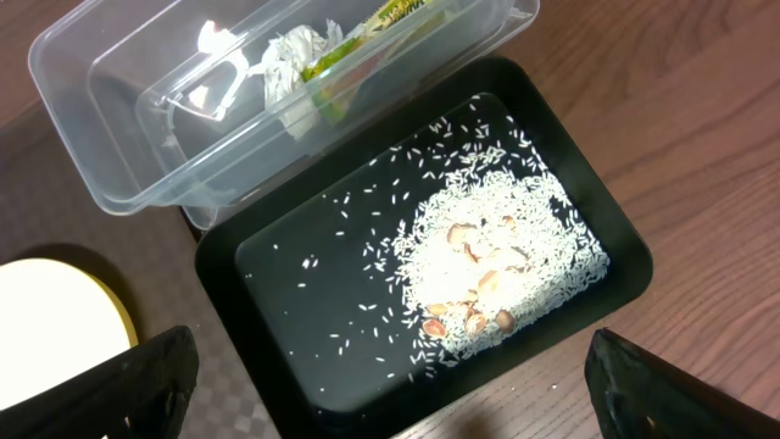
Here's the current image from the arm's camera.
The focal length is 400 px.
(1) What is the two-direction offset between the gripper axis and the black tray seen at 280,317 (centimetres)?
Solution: left 8.5 centimetres; down 13.1 centimetres
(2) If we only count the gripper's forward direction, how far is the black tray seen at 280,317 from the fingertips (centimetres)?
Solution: 18.0 centimetres
